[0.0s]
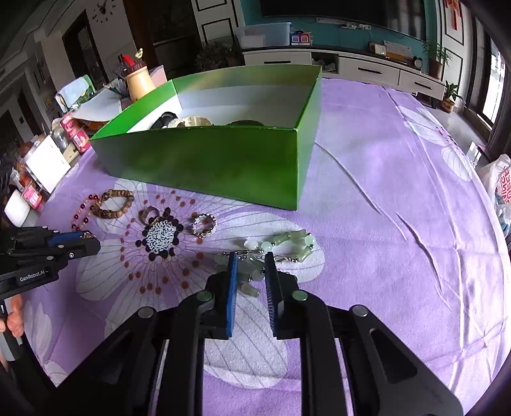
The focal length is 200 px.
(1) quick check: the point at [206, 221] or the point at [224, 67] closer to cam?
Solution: the point at [206, 221]
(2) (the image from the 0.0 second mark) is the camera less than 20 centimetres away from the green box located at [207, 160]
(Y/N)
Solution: Y
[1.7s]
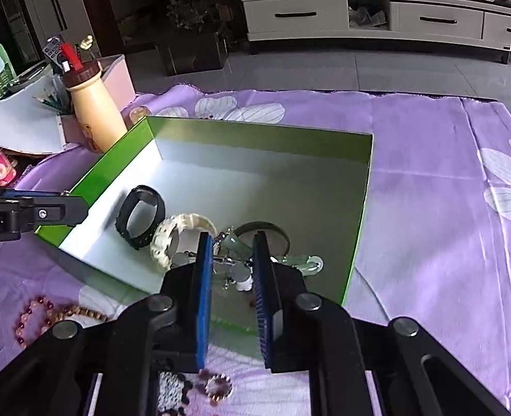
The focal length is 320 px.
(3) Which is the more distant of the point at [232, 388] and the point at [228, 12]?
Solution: the point at [228, 12]
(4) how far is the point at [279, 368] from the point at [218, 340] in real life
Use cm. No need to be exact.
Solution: 17 centimetres
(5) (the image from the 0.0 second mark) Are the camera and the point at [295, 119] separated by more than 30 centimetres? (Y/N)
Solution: N
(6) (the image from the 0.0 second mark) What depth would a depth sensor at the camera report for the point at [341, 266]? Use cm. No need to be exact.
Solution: 12 centimetres
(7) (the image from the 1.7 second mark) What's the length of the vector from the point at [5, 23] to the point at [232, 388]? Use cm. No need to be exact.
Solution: 431 centimetres
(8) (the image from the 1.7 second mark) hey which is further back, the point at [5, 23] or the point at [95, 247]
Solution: the point at [5, 23]
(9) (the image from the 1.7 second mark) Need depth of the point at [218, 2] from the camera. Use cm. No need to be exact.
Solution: 163 centimetres
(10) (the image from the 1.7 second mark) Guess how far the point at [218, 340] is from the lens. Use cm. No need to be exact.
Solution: 22 centimetres
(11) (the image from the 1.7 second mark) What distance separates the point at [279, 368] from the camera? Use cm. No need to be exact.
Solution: 7 centimetres
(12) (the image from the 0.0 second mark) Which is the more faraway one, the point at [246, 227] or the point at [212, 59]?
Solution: the point at [212, 59]
